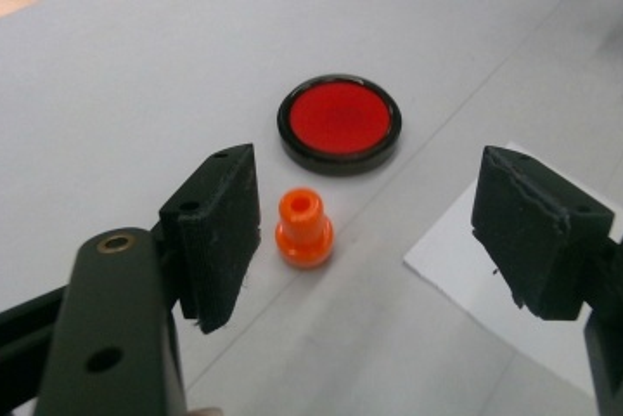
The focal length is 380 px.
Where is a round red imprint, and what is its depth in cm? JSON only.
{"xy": [338, 115], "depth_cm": 20.9}
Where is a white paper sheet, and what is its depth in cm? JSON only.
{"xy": [449, 257], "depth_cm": 17.7}
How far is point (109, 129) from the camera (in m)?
0.214
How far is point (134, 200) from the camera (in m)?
0.189
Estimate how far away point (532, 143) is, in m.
0.218
